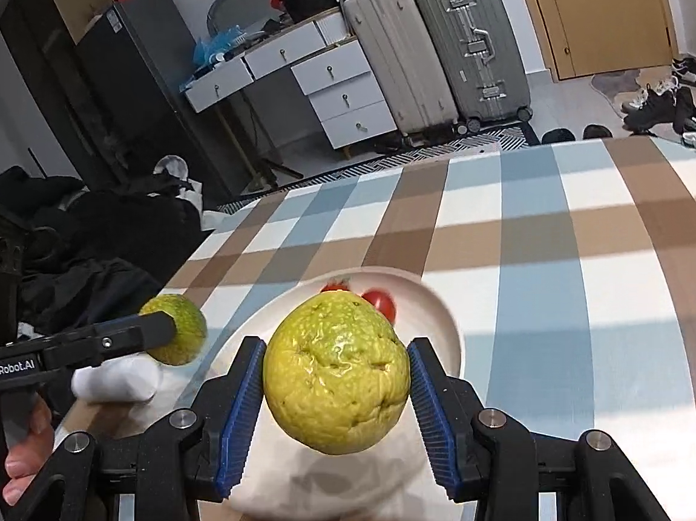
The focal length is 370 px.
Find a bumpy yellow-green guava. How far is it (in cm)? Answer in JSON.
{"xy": [337, 375], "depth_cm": 9.8}
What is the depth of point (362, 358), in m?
0.10
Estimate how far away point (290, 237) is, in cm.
49.1
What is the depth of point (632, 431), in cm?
13.6
